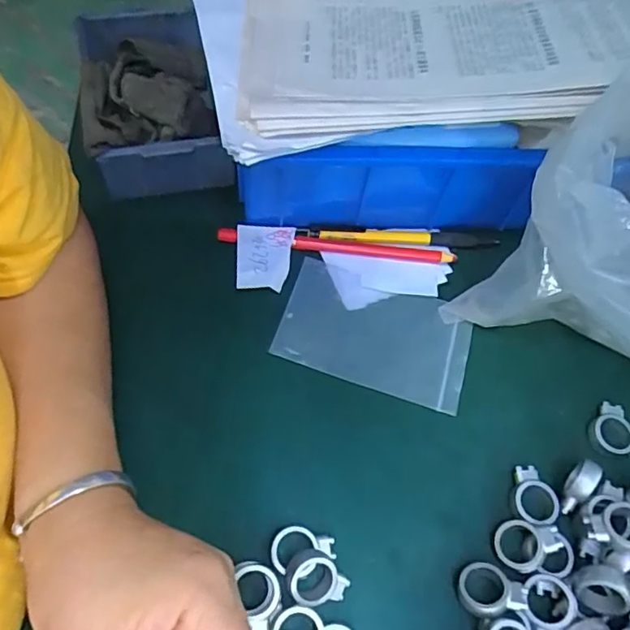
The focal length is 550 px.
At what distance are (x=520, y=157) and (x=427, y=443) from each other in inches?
7.20

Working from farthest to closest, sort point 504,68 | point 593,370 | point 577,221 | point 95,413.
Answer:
point 593,370, point 504,68, point 95,413, point 577,221

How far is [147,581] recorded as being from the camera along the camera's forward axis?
202 mm

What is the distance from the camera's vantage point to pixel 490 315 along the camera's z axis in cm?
35.5

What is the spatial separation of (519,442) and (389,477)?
0.083m

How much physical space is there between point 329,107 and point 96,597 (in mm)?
261

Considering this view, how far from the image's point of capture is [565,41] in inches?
12.67

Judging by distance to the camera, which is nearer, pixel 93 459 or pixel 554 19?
pixel 93 459

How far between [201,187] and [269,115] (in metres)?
0.115

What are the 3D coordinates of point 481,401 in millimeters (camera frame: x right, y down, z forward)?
(105, 55, 346)

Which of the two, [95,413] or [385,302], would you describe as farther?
[385,302]

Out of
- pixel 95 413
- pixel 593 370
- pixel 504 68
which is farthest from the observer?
pixel 593 370

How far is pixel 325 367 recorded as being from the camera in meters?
0.350

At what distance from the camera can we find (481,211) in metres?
0.386

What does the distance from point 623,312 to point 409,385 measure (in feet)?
0.445

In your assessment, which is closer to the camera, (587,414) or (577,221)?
(577,221)

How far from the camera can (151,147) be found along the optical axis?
35.8 cm

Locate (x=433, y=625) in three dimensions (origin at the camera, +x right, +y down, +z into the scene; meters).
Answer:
(0.062, 0.162, 0.285)

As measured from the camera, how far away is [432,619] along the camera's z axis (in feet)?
0.943

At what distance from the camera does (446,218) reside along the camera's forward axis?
39.5 centimetres

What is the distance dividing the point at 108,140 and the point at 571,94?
0.929 feet

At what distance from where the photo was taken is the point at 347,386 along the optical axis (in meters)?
0.347

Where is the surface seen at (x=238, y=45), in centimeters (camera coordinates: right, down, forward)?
(-5.1, -18.0, 36.6)
